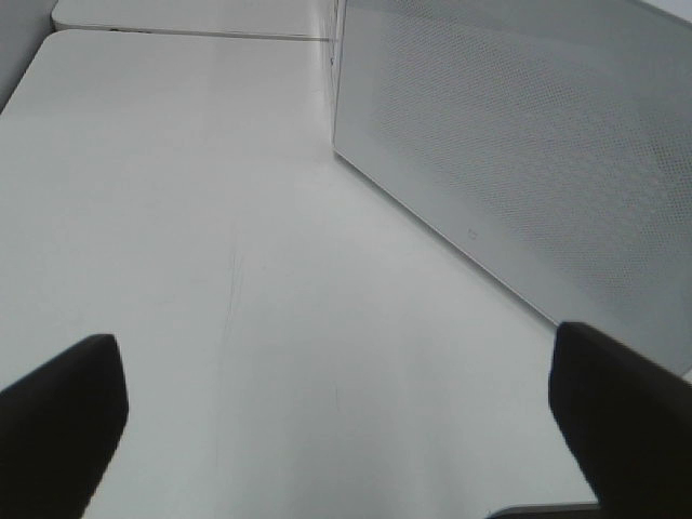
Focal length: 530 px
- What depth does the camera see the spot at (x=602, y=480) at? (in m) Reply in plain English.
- The depth of the spot at (x=602, y=480) is 0.103 m.
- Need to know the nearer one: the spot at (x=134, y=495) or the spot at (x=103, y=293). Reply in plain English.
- Weighing the spot at (x=134, y=495) against the spot at (x=103, y=293) for camera distance, the nearer is the spot at (x=134, y=495).
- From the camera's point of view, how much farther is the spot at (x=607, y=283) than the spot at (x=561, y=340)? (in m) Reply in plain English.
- With the spot at (x=561, y=340) set to zero depth, the spot at (x=607, y=283) sits at 0.244 m.
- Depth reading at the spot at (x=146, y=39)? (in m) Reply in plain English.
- In this image, the depth of the spot at (x=146, y=39) is roughly 0.656 m.
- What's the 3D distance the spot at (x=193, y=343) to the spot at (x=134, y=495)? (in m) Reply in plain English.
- The straight-line distance between the spot at (x=193, y=343) and the spot at (x=134, y=495) is 0.105 m.
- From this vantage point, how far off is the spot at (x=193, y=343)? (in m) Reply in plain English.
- As far as I can tell, the spot at (x=193, y=343) is 0.392 m from the camera.
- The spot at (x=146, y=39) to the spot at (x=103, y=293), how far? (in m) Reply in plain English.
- The spot at (x=103, y=293) lies at a distance from the spot at (x=146, y=39) of about 0.375 m.
